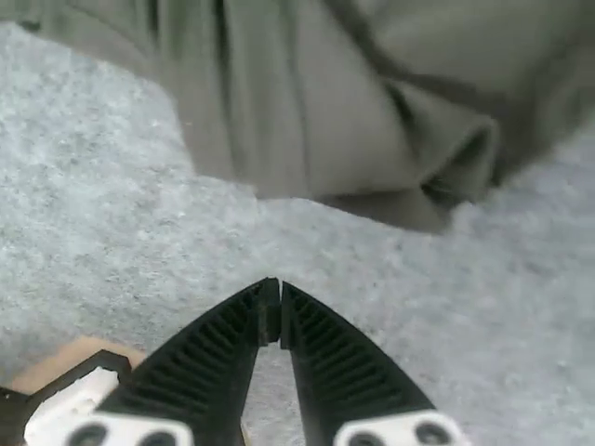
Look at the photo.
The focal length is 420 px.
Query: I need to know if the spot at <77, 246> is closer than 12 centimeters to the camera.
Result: no
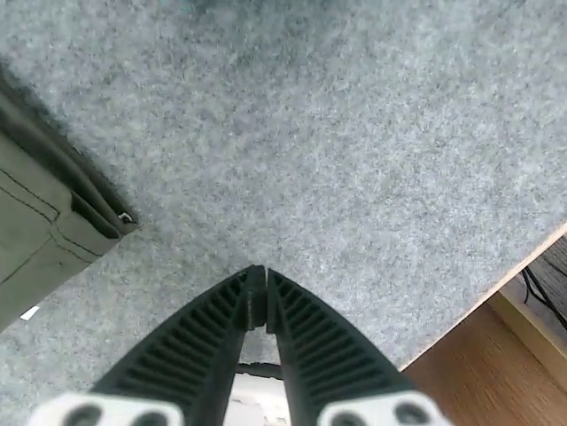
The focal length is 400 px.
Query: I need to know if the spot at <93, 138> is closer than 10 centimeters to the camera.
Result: no
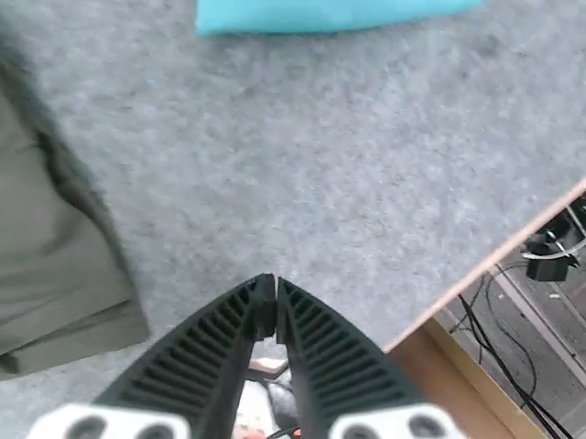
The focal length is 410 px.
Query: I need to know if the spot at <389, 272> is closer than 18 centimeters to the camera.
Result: no
